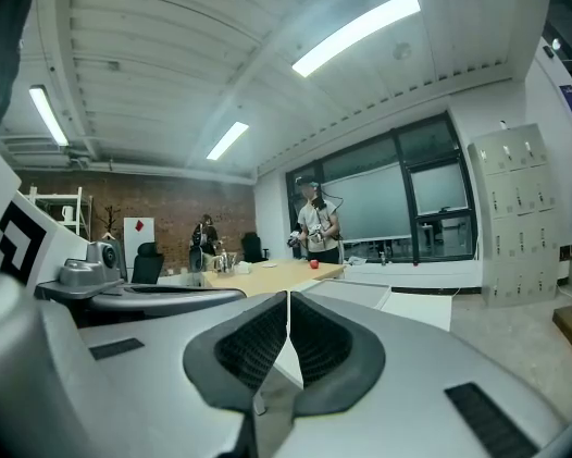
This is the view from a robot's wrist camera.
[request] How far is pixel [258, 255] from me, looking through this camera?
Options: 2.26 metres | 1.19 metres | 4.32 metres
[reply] 4.32 metres
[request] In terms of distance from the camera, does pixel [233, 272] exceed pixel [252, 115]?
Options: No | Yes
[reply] No
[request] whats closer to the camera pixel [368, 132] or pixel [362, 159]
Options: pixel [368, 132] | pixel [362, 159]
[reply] pixel [368, 132]
